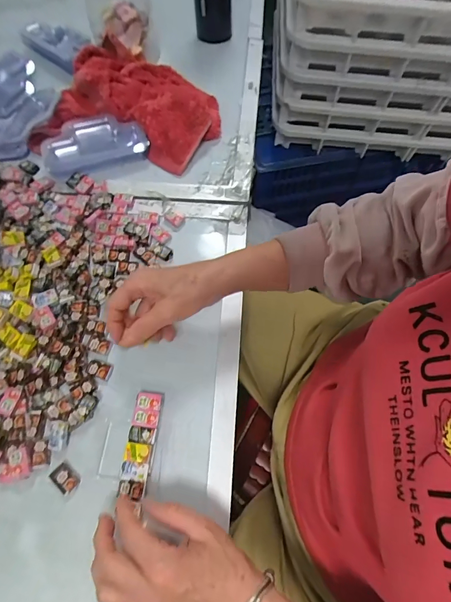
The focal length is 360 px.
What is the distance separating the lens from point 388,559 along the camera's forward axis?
0.693 ft

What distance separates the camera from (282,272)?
1.171 ft

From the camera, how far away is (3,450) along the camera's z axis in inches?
14.25

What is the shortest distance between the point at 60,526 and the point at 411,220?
430 mm

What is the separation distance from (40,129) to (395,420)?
0.570 metres

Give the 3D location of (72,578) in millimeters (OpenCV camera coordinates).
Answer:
(-139, 252, 329)

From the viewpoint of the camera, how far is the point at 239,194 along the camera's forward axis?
19.44 inches

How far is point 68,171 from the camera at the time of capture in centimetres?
50.1

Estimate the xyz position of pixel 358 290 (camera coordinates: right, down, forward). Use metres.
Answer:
(0.134, -0.011, 0.365)

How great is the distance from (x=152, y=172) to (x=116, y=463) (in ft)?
1.227

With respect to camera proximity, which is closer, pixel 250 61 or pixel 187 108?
pixel 187 108

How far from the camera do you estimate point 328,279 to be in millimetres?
350

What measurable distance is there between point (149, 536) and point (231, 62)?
0.709 metres

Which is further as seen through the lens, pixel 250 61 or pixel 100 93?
pixel 250 61

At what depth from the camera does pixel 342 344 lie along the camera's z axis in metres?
0.417

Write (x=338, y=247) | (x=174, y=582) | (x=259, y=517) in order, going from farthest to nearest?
(x=259, y=517)
(x=338, y=247)
(x=174, y=582)

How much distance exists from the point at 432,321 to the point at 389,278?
0.490 feet

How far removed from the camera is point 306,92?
68.8 centimetres

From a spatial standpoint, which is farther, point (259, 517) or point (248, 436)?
point (248, 436)

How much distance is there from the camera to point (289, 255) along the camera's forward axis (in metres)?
0.350

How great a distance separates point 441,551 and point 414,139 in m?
0.803

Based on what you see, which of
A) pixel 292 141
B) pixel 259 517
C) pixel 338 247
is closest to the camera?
pixel 338 247

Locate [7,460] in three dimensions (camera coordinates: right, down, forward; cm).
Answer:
(-21.6, 15.7, 35.7)
